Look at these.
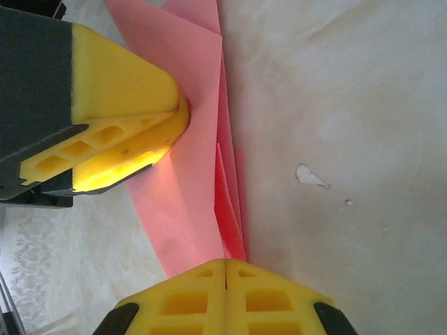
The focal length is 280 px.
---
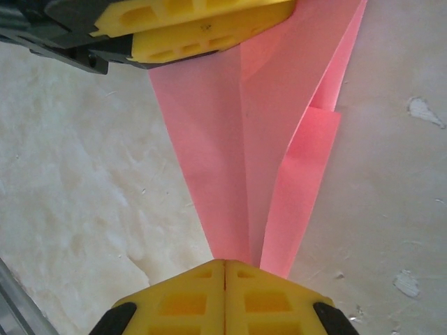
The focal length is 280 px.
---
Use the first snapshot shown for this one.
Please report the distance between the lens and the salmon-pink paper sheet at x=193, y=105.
12.5 cm

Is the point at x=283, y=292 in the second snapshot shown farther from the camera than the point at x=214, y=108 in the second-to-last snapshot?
No

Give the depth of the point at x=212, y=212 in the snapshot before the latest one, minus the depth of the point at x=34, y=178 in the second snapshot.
-9.3 cm

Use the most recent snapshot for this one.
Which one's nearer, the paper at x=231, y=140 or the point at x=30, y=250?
The paper at x=231, y=140

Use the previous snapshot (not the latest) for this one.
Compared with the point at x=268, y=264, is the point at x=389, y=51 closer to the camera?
Yes

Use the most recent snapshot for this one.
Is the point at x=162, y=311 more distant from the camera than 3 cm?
Yes

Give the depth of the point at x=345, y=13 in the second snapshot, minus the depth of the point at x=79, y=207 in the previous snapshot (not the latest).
-13.3 cm

